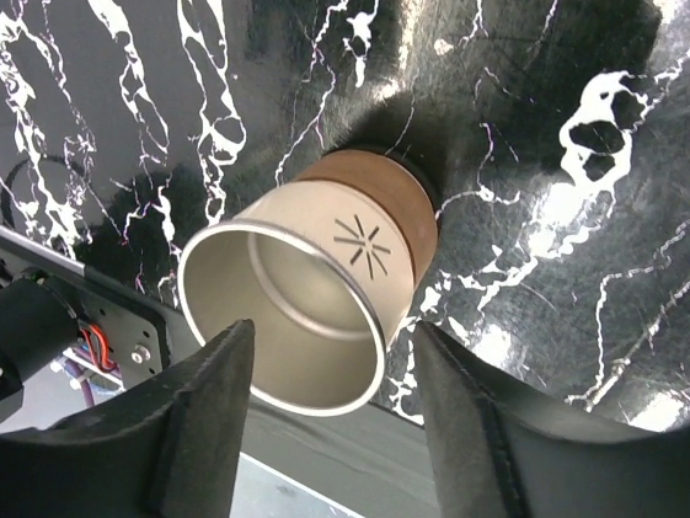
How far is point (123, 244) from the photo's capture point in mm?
307

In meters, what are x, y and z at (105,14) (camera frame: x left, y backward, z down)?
(0.112, -0.223, -0.114)

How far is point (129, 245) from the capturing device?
0.999 ft

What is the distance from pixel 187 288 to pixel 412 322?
0.12 metres

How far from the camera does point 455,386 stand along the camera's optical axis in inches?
3.98

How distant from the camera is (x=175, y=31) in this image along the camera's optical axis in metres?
0.21

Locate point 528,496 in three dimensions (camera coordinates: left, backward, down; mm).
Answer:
(-25, -64, 32)

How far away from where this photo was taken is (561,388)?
0.22m

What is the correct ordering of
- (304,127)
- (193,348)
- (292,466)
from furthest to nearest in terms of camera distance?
1. (292,466)
2. (193,348)
3. (304,127)

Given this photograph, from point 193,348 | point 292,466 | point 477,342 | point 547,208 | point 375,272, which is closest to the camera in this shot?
point 375,272

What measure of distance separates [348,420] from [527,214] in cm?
17.5

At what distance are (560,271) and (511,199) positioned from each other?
0.04m

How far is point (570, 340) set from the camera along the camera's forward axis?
209 millimetres

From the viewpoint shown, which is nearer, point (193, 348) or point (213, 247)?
point (213, 247)

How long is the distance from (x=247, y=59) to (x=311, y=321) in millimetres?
115

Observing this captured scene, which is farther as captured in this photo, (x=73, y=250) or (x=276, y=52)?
(x=73, y=250)

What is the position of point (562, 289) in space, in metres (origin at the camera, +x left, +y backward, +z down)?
(-0.090, -0.199, 0.013)

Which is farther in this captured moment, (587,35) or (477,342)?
(477,342)

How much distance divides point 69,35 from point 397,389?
0.25 m

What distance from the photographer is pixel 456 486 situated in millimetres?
101

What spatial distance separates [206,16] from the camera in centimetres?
20.3

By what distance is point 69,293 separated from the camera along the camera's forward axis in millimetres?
343

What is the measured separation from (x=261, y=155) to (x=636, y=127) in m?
0.15
